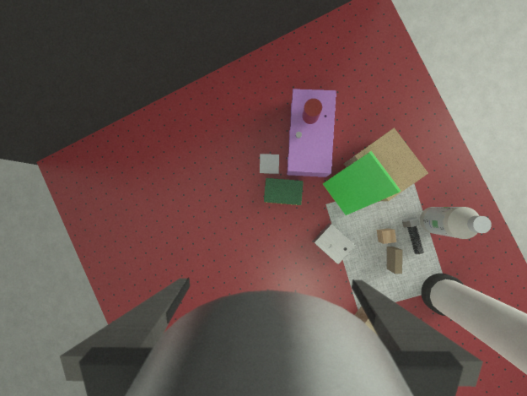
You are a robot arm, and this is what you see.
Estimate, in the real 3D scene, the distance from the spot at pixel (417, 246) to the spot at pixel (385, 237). 7 centimeters
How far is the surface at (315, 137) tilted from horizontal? 0 degrees
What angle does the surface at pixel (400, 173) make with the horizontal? 0 degrees
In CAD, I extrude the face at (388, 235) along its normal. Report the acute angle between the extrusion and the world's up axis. 0 degrees
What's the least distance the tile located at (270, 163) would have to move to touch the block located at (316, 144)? 2 centimeters
